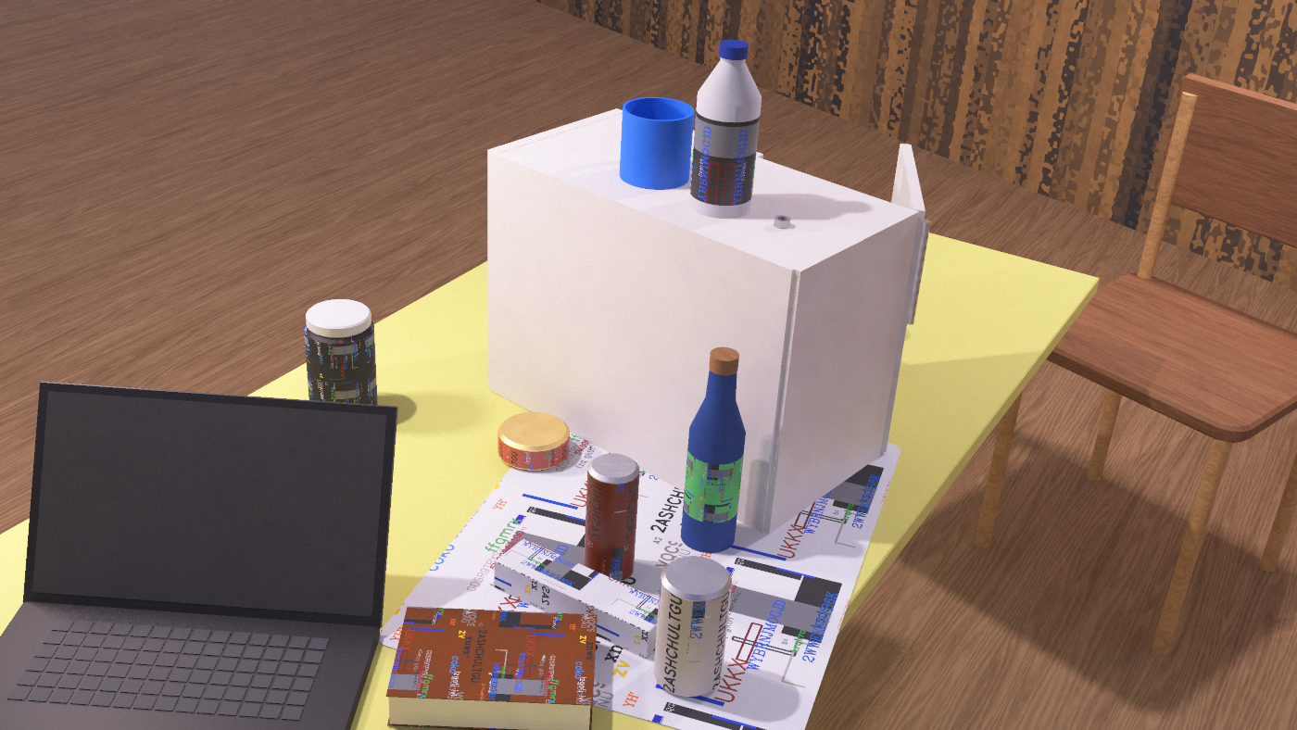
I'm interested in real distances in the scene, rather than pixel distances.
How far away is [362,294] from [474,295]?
1.465m

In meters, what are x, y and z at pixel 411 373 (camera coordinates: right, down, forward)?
(-0.310, 0.012, 1.833)

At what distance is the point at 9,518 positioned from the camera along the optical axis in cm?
256.7

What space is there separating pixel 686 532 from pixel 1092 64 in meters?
2.970

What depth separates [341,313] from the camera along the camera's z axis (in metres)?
1.666

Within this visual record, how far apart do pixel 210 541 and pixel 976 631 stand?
4.888 feet

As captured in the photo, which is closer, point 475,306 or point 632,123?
point 632,123

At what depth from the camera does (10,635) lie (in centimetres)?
133.0

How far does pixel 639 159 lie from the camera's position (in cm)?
156.2

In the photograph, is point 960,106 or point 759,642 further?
point 960,106

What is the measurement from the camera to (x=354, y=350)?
1.655 m

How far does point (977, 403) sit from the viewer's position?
1.848m

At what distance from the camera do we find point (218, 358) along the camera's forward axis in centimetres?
311.9

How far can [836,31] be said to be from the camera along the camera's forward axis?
4.707 metres

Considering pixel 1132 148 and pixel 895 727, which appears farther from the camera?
pixel 1132 148

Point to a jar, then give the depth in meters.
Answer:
[341,352], 1.649 meters

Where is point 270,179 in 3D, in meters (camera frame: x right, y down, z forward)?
(-1.091, -0.536, 4.041)

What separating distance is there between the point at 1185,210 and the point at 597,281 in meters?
2.828
